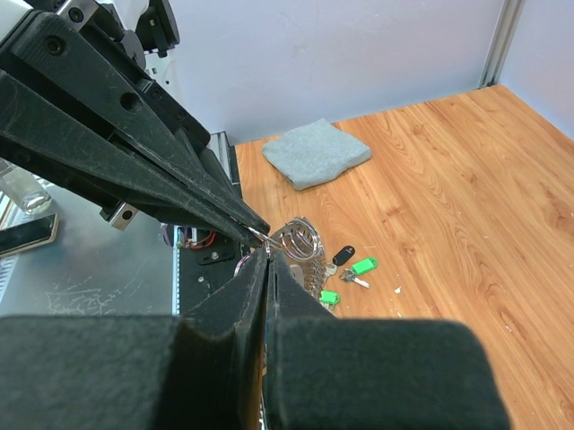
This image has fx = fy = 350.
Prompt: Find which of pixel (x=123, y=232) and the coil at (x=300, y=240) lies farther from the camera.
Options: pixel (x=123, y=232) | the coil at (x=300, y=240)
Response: pixel (x=123, y=232)

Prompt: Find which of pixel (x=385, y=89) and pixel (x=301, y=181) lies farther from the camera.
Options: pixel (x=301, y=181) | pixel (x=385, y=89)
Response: pixel (x=385, y=89)

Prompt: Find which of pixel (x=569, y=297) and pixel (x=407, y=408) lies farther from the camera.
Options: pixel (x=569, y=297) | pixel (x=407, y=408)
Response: pixel (x=569, y=297)

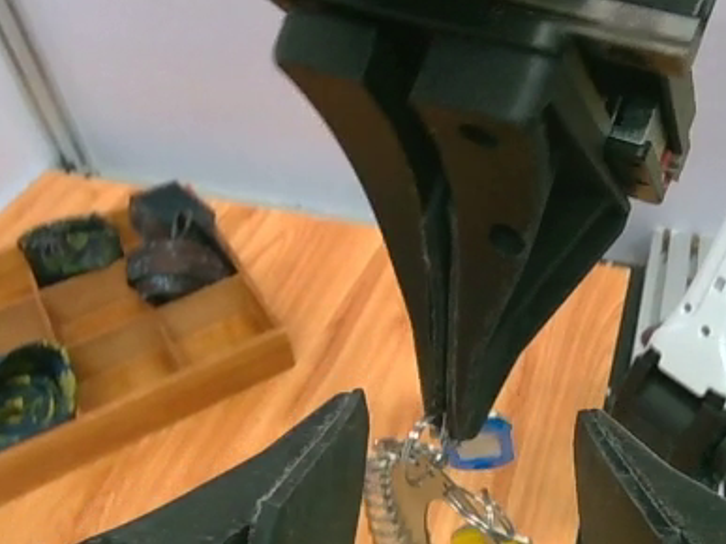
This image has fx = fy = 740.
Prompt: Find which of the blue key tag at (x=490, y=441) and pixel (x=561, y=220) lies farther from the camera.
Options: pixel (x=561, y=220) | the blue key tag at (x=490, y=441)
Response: the blue key tag at (x=490, y=441)

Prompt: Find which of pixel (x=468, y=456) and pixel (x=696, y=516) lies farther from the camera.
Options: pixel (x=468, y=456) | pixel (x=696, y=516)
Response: pixel (x=468, y=456)

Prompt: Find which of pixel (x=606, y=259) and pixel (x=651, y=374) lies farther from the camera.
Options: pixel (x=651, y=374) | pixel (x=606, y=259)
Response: pixel (x=606, y=259)

